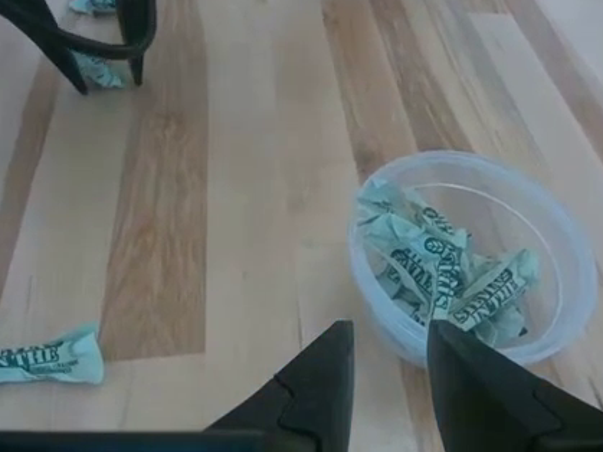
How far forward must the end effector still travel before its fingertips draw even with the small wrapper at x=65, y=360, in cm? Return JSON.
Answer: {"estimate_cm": 6.7}
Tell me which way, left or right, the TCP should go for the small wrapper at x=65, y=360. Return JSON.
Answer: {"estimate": "left"}
